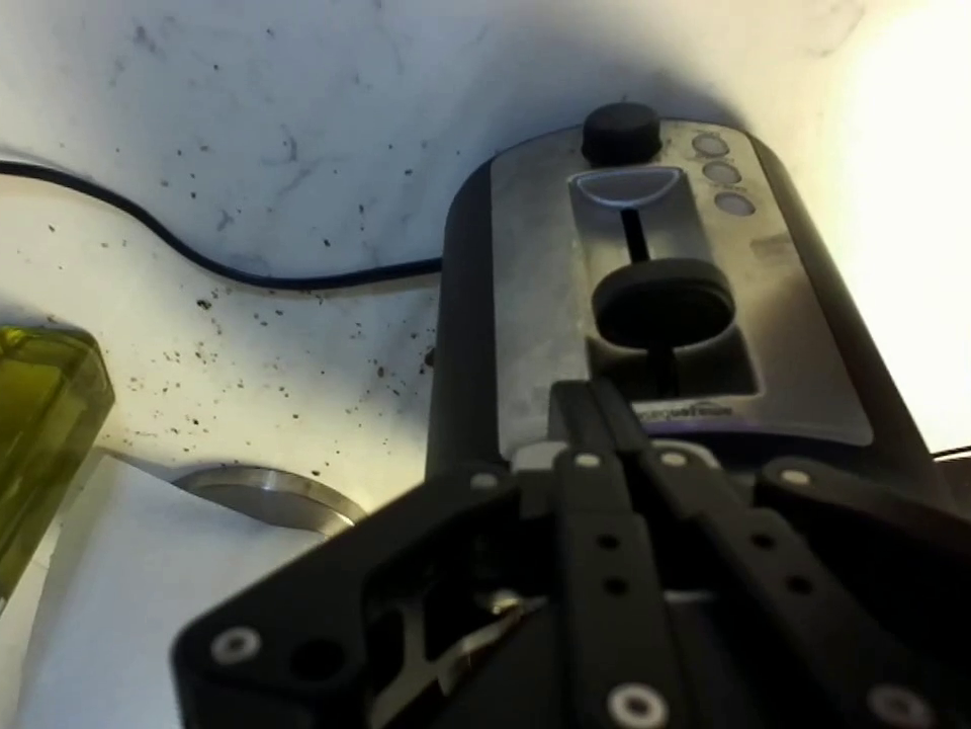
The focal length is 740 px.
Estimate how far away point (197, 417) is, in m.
0.448
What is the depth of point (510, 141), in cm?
32.1
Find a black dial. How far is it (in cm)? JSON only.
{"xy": [621, 134], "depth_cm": 26.6}
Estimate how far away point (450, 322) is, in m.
0.251
